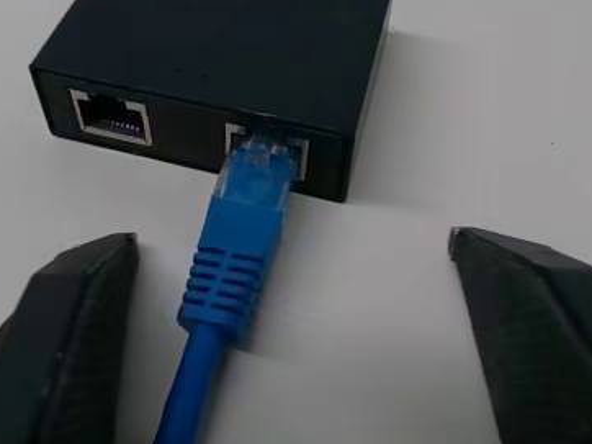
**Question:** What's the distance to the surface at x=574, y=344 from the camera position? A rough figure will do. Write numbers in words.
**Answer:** seven centimetres

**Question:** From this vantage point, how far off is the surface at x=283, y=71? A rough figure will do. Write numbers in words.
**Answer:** eleven centimetres

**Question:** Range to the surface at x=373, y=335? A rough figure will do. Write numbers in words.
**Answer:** ten centimetres

